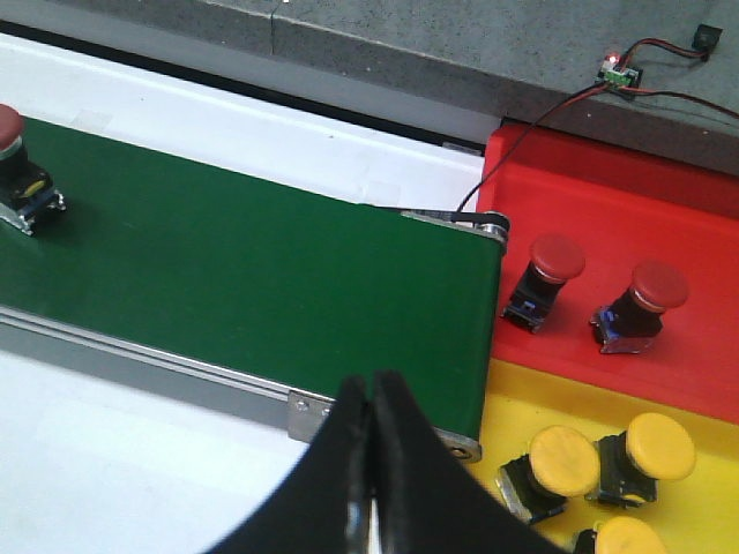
(1) L/R offset to the yellow tray located at x=555, y=399 from the tips?
Solution: Right by 12.7cm.
(2) How far forward along the gripper's axis does the yellow tray located at x=555, y=399 sit relative to the gripper's fingertips?
Solution: Roughly 24.1cm.
